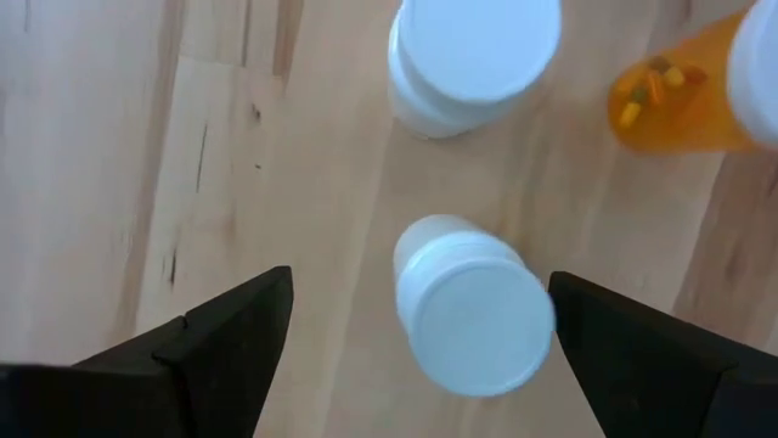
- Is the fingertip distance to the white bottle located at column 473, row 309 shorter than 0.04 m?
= yes
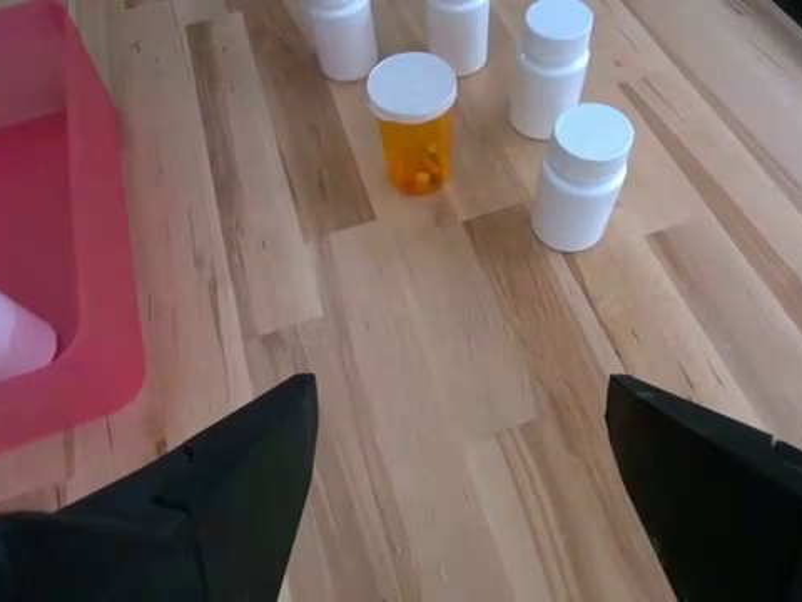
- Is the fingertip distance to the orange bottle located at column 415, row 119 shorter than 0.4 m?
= yes
